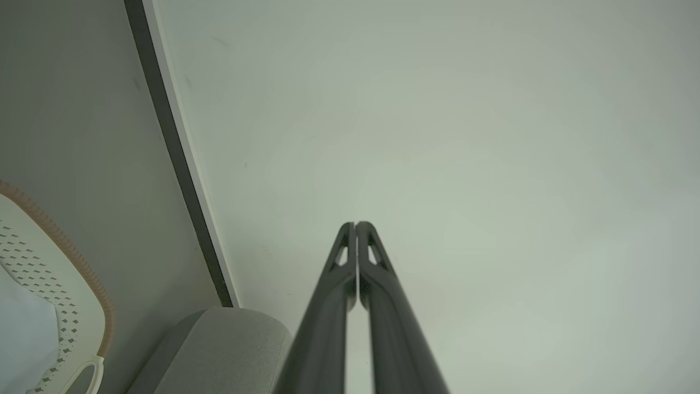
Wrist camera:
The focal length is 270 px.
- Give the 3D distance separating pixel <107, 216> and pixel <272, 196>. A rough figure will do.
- 35 cm
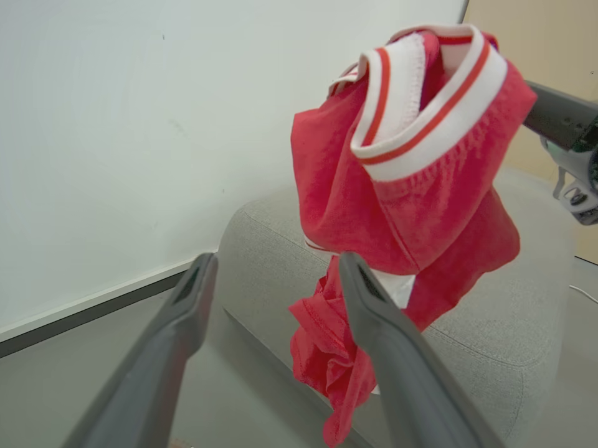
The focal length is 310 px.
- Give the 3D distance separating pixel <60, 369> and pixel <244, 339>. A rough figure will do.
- 38 cm
